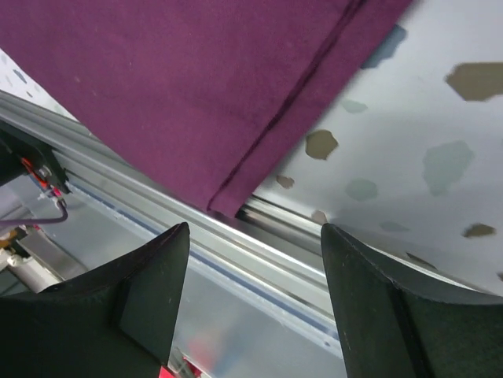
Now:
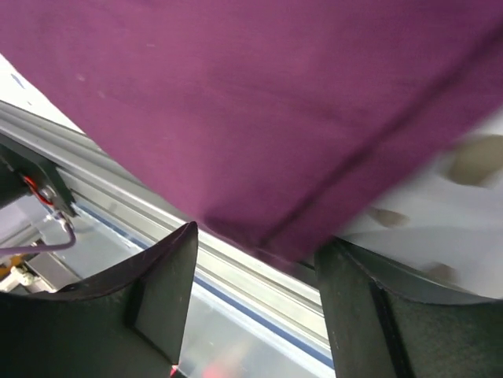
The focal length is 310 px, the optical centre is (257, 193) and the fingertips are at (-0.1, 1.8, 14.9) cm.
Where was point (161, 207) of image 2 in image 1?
[143, 182]
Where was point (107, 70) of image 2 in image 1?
[98, 76]
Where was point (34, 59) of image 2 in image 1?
[38, 62]
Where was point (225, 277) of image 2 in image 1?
[202, 241]
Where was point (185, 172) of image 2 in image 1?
[159, 154]
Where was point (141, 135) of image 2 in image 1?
[125, 125]
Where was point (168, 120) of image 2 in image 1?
[144, 115]
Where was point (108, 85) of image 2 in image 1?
[99, 87]
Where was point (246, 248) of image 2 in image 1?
[207, 211]
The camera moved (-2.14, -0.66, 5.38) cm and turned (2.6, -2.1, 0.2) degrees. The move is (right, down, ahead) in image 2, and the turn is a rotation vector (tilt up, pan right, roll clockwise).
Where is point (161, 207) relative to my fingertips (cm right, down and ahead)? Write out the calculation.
Same point in image 1: (143, 182)
Lens distortion: small, but the parallax is too slight for a reliable depth
Depth ~ 19.6 cm
Right of the camera = (x - centre x) * depth / focal length = (161 - 257) * 19.6 / 310 = -6.1 cm
Down from the camera = (y - centre y) * depth / focal length = (207 - 193) * 19.6 / 310 = 0.9 cm
From the fingertips = (right, down, depth) - fingertips = (-6.1, 0.9, 19.6) - (-0.1, 1.8, 14.9) = (-6.0, -0.9, 4.7) cm
Would closing now pinch that exact spot? no
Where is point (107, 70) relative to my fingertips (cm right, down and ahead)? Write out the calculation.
Same point in image 1: (98, 76)
Lens distortion: small
Corrected for the turn = (98, 76) rotated by (-2.6, 2.1, -0.2) degrees = (114, 94)
Parallax in y = 94 - 70 = 24 px
Pixels from centre = 94 - 193 = -99 px
Depth = (focal length * move down - pixels from centre * move ahead) / parallax = (310 * (-0.66) - (-99) * 5.38) / 24 = (-204.6 - (-532.62)) / 24 = 328.02 / 24 = 13.7 cm
Right of the camera = (x - centre x) * depth / focal length = (107 - 257) * 13.7 / 310 = -6.6 cm
Down from the camera = (y - centre y) * depth / focal length = (70 - 193) * 13.7 / 310 = -5.4 cm
From the fingertips = (right, down, depth) - fingertips = (-6.6, -5.4, 13.7) - (-0.1, 1.8, 14.9) = (-6.5, -7.2, -1.2) cm
Would closing now pinch that exact spot? no
